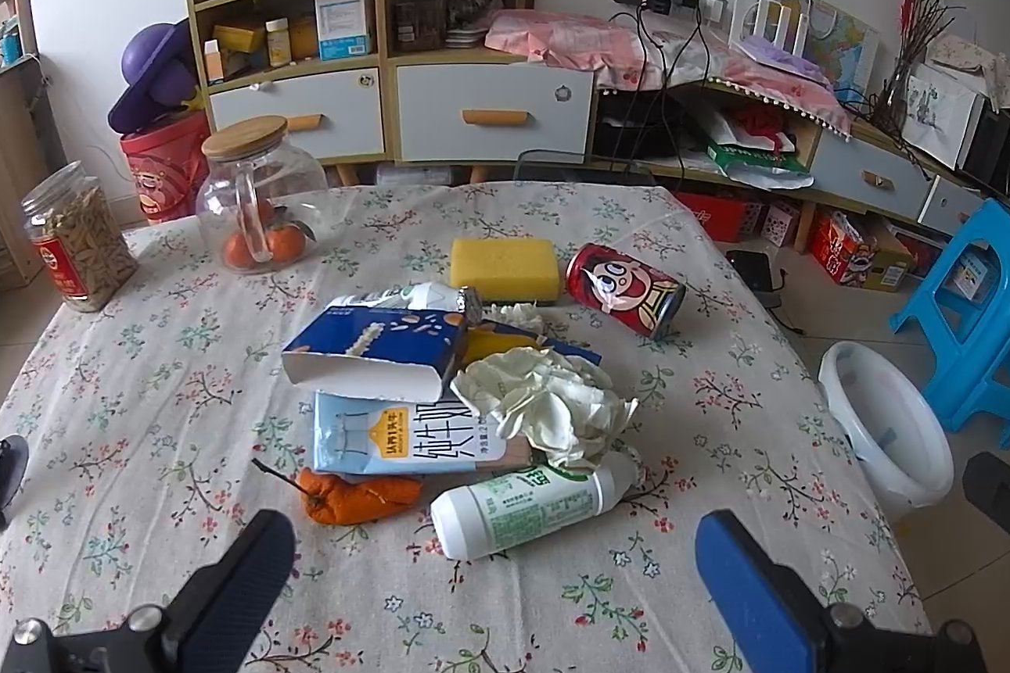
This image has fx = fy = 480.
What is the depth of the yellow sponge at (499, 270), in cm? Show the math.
Real span ≈ 8.7 cm
Edges: (449, 272), (559, 269)
Span in the image = √((559 − 449)² + (272 − 269)²) = 110 px
Distance from the camera = focal length × real span ÷ span in the image = 480 × 8.7 ÷ 110 = 38.0 cm
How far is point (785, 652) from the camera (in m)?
0.06
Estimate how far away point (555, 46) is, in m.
0.73
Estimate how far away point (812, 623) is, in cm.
6.2
